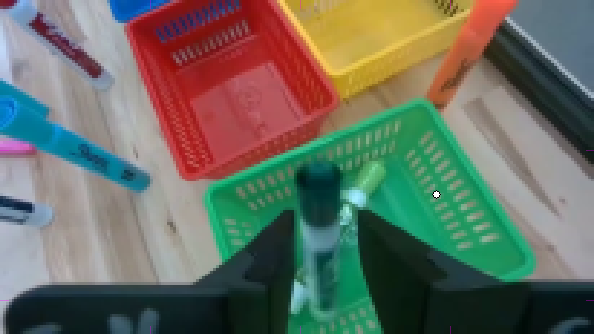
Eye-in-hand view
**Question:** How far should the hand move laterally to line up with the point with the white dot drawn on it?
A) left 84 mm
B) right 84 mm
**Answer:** B

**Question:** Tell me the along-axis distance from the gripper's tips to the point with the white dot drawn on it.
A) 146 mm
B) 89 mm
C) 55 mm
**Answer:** B

